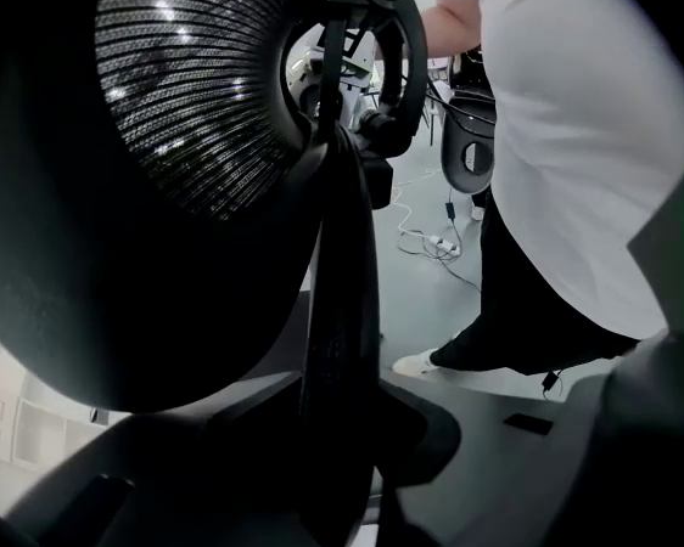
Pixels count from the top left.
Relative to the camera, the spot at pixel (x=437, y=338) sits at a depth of 84.1cm.
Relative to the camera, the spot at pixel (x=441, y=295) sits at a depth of 94.8cm.
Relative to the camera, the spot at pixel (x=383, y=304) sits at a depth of 103.7cm.
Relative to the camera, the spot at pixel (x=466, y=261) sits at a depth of 99.7cm.
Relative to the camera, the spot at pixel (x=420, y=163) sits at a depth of 166.3cm.
